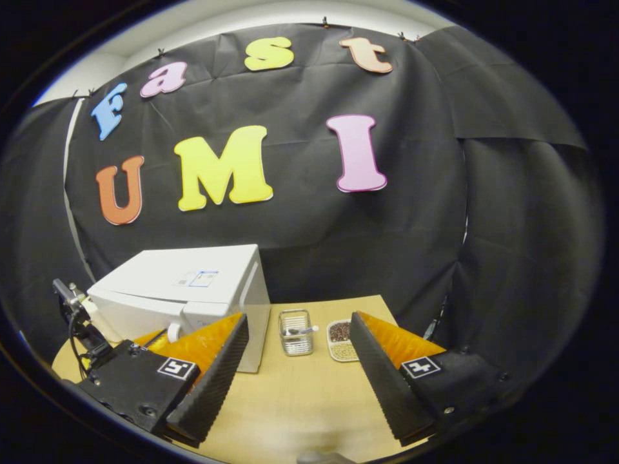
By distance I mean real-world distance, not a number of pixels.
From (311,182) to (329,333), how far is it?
1.740 feet

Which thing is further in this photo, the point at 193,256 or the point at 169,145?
the point at 169,145

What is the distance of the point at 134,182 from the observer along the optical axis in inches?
23.23

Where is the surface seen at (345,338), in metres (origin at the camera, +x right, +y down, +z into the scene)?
(0.099, 0.308, 0.459)

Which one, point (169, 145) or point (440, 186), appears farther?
point (440, 186)

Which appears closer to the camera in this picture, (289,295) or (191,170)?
(191,170)

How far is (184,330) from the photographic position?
0.267 metres

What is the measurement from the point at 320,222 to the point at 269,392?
600 millimetres

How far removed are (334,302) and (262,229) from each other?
1.243ft

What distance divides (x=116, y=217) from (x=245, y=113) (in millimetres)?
753

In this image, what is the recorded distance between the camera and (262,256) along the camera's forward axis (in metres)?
0.734

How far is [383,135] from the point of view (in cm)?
63.3

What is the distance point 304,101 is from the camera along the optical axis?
60.7 cm

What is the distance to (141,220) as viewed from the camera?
25.00 inches

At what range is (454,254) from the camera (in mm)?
759

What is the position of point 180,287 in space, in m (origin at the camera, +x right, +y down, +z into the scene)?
(-0.253, 0.125, 0.337)

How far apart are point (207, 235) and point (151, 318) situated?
18.69 inches

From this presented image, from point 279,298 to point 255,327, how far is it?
1.228 feet

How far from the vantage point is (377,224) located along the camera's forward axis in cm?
72.2

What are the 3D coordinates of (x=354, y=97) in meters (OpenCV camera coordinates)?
(0.181, -0.563, 0.598)

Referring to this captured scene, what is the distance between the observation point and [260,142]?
2.107ft
